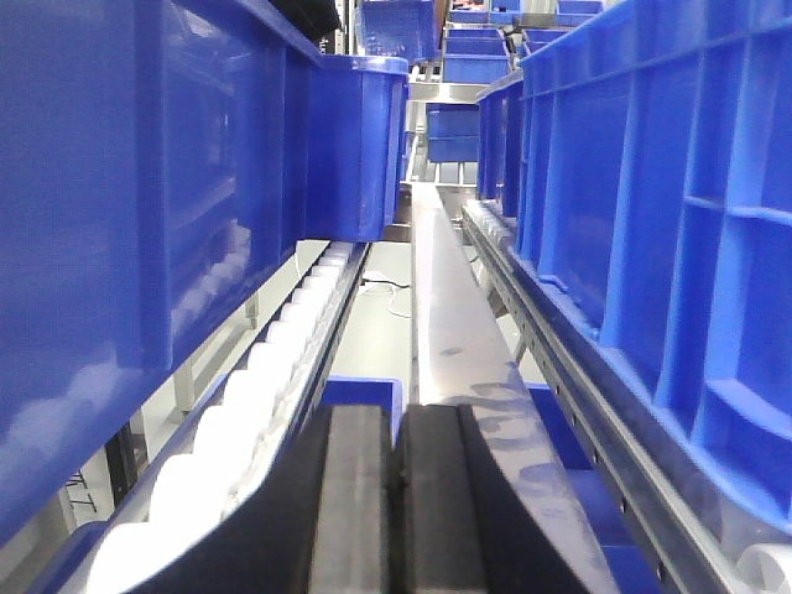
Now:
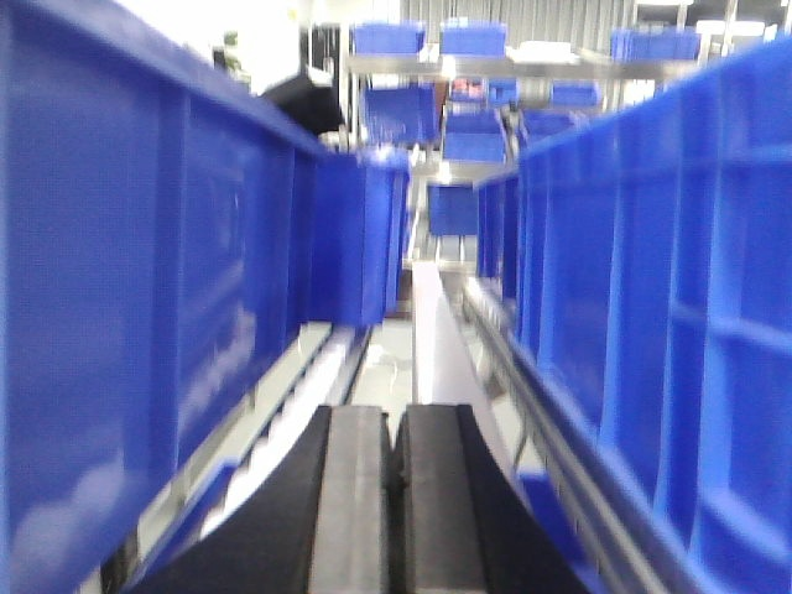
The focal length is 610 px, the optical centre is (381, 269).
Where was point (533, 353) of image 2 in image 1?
[534, 265]
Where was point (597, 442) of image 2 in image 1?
[597, 345]
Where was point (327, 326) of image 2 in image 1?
[324, 242]
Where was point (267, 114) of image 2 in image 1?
[256, 1]
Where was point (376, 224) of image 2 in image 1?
[374, 136]
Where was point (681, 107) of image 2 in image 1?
out of view
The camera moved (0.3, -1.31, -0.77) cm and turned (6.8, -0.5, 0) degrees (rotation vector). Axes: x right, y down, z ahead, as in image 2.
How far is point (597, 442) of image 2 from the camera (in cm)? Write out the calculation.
Match in image 1: (597, 345)
Lens distortion: small
With the camera's turn undone = (597, 345) rotated by (-6.8, 0.5, 0) degrees = (608, 420)
Shift in y = 420 - 442 = -22 px
Pixels from centre = 420 - 269 = 151 px
Depth = (focal length * move down - pixels from centre * move ahead) / shift = (610 * (-1.31) - 151 * (-0.77)) / (-22) = (-799.1 - (-116.27)) / (-22) = -682.83 / (-22) = 31.0 cm
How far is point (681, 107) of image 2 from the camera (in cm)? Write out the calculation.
Match in image 1: out of view, so can't triangulate
Depth by eye ≈ 22.3 cm
